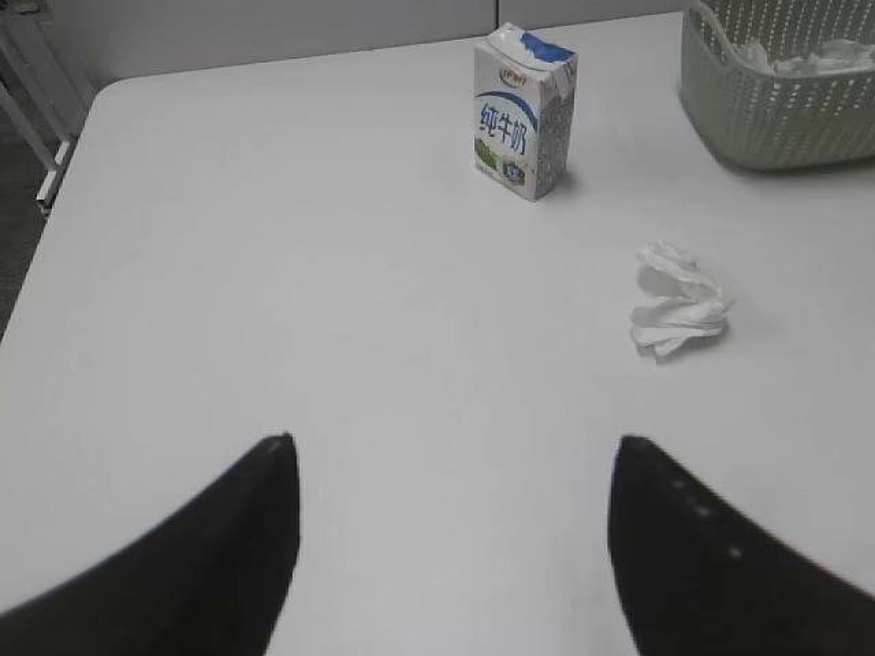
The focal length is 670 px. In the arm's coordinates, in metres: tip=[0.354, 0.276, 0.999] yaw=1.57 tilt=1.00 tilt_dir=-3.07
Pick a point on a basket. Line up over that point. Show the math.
Basket: pixel (763, 122)
Where the gripper would land: below the picture
Error right in the picture ≈ 0.193 m
Error up in the picture ≈ 0.324 m
Picture right, in the arm's axes = (cos(yaw), sin(yaw)) = (cos(1.57), sin(1.57)) = (0.001, 1.000)
Picture up, in the arm's axes = (-sin(yaw), cos(yaw)) = (-1.000, 0.001)
Move = error right × picture right + error up × picture up = 0.193 × (0.001, 1.000) + 0.324 × (-1.000, 0.001) = (-0.324, 0.193) m
Target = tip + move = (0.354, 0.276) + (-0.324, 0.193) = (0.030, 0.469) m
Length of the move = √((-0.324)² + 0.193²) = 0.377 m
Lined up already (within 0.02 m)? 0.377 ≥ 0.02, so no
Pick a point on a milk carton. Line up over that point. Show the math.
Milk carton: pixel (524, 74)
Where the gripper would land: below the picture
Error right in the picture ≈ 0.034 m
Error up in the picture ≈ 0.323 m
Picture right, in the arm's axes = (cos(yaw), sin(yaw)) = (cos(1.57), sin(1.57)) = (0.001, 1.000)
Picture up, in the arm's axes = (-sin(yaw), cos(yaw)) = (-1.000, 0.001)
Move = error right × picture right + error up × picture up = 0.034 × (0.001, 1.000) + 0.323 × (-1.000, 0.001) = (-0.323, 0.034) m
Target = tip + move = (0.354, 0.276) + (-0.323, 0.034) = (0.031, 0.310) m
Length of the move = √((-0.323)² + 0.034²) = 0.325 m
Lined up already (within 0.02 m)? 0.325 ≥ 0.02, so no
